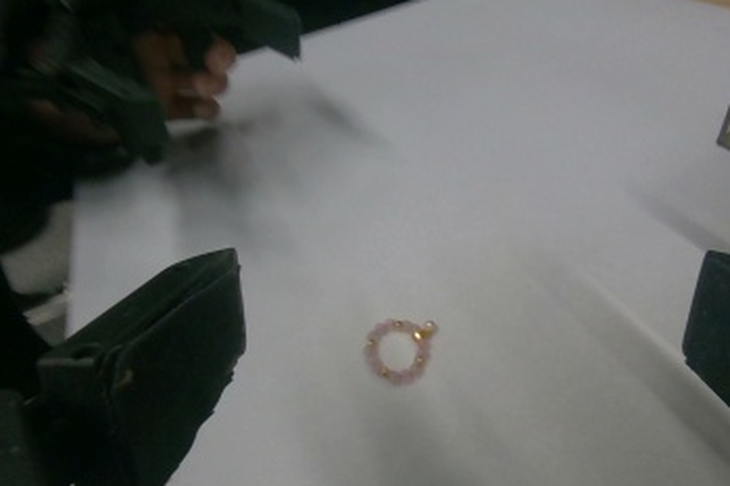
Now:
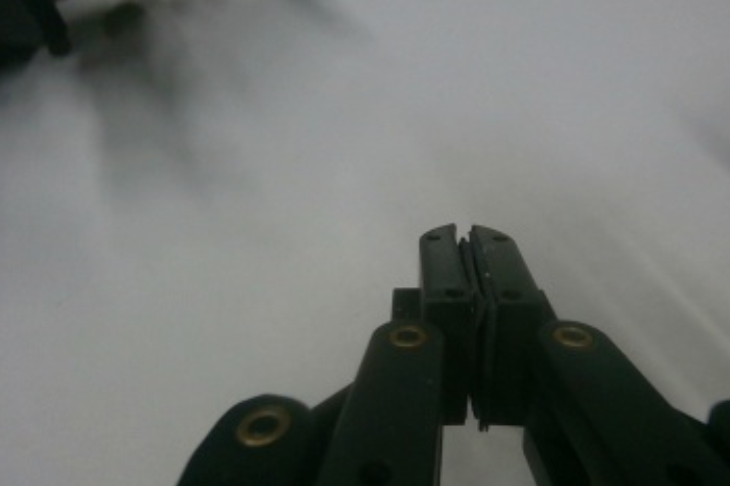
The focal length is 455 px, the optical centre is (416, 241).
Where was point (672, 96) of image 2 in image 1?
[626, 180]
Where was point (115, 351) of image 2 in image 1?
hidden
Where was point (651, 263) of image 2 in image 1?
[611, 299]
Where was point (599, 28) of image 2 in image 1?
[568, 134]
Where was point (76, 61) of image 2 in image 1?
[164, 168]
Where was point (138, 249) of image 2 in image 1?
hidden
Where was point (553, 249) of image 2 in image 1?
[531, 290]
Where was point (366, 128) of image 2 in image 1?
[384, 208]
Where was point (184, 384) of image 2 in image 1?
[230, 396]
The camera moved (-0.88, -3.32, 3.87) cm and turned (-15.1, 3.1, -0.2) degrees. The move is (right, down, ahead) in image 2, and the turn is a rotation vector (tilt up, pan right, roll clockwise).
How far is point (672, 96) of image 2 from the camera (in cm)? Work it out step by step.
Same point in image 1: (626, 180)
Lens distortion: small
Without the rotation = (626, 180) rotated by (15.1, -3.1, 0.2) degrees = (611, 54)
Disparity in x = 611 − 672 = -61 px
Pixels from centre = 611 − 416 = 195 px
Depth = (focal length × move right − pixels from centre × move ahead) ÷ disparity = (455 × (-0.88) − 195 × 3.87) ÷ (-61) = (-400.4 − 754.65) ÷ (-61) = -1155.05 ÷ (-61) = 18.9 cm
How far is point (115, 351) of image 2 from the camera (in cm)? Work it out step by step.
Same point in image 1: hidden, so can't triangulate
Estimated depth ≈ 15.3 cm
